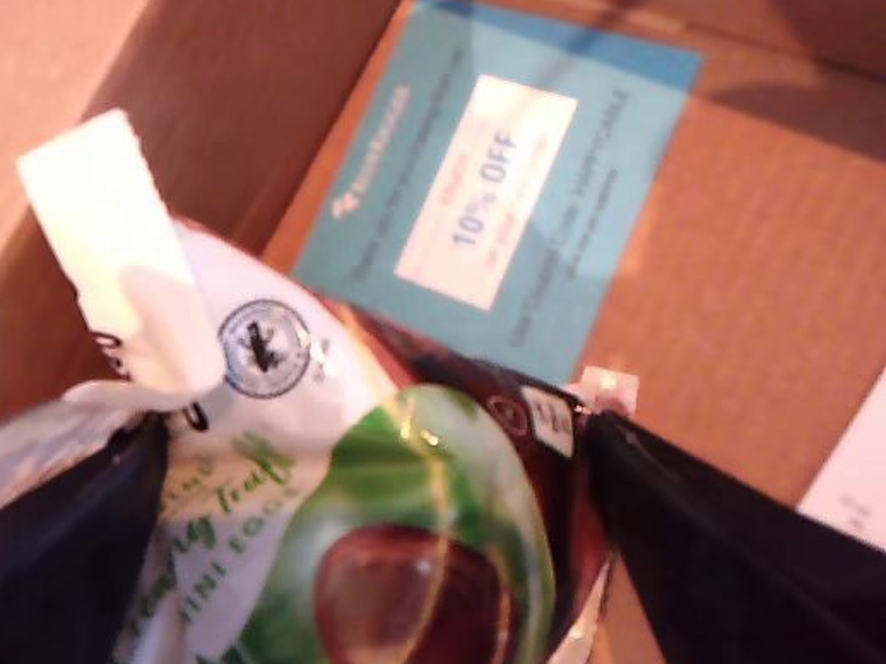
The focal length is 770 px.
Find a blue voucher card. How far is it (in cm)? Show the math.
Position in the image: (510, 195)
Opposite edges: (365, 112), (633, 225)
Apparent size = √((633 − 365)² + (225 − 112)²) = 291 px
Physical size ≈ 6.2 cm
Distance from the camera = focal length × physical size ÷ apparent size = 770 × 6.2 ÷ 291 = 16.4 cm
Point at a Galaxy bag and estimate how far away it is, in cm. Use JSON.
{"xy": [303, 539], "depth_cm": 10.3}
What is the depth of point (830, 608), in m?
0.076
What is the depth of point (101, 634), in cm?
10.3
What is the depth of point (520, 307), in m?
0.150
